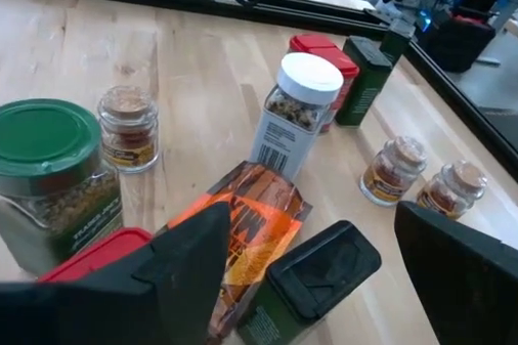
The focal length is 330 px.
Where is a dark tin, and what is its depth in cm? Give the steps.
Pixel: (310, 278)
Opposite edges: (277, 260), (325, 314)
Size in pixels = √((325 - 277)² + (314 - 260)²) = 72 px
Real size ≈ 3.2 cm
Depth = focal length · real size / size in pixels = 330 · 3.2 / 72 = 14.7 cm
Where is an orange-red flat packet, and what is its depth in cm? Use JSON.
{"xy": [250, 223], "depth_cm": 23.4}
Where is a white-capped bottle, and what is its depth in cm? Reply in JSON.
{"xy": [294, 111], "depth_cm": 23.0}
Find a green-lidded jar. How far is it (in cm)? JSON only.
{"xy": [41, 177], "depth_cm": 12.1}
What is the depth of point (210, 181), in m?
0.273
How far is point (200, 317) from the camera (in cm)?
7.8
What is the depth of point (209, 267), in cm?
8.2
